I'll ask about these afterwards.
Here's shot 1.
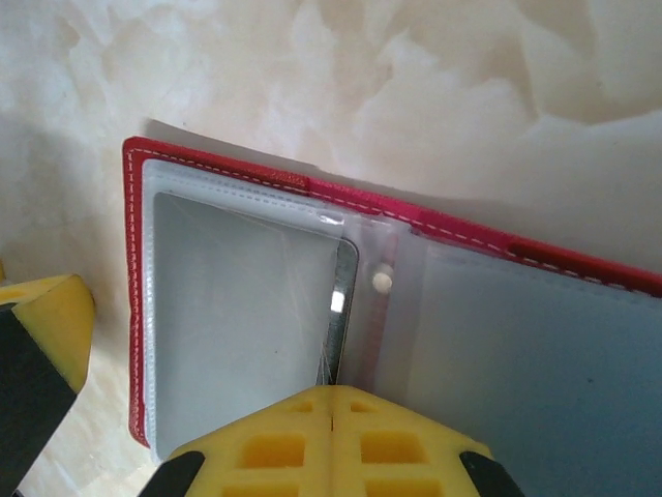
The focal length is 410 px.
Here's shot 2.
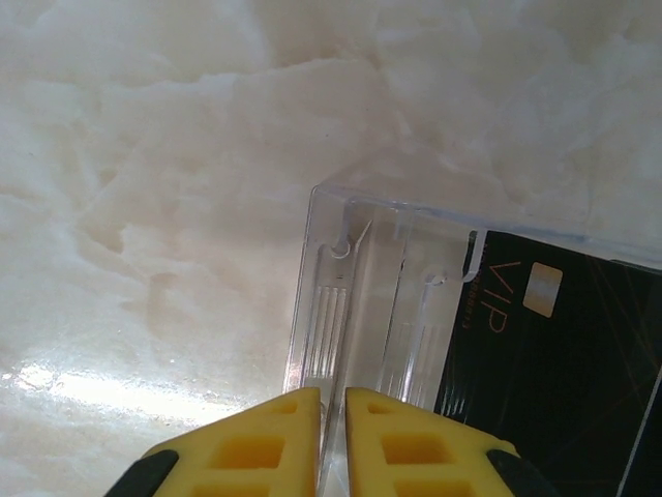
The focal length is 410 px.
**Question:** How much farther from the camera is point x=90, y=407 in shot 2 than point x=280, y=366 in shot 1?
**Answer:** 0.030 m

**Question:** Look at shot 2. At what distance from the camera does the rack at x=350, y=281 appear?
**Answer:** about 0.137 m

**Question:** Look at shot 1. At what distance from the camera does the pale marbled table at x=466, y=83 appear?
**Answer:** about 0.070 m

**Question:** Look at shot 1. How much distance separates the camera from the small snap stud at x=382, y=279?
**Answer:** about 0.086 m

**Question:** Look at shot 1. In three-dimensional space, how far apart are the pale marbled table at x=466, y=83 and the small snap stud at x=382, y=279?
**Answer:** about 0.040 m

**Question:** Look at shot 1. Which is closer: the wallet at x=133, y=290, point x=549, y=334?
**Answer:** point x=549, y=334

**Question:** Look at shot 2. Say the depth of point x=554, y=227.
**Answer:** about 0.145 m

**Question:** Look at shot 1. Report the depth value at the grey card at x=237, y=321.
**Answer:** about 0.109 m

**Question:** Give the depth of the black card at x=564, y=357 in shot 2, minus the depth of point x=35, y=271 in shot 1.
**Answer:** -0.086 m

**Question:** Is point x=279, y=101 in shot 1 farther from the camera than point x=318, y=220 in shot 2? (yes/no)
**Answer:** no

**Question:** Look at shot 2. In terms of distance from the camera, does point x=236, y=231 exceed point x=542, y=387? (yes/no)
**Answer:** yes

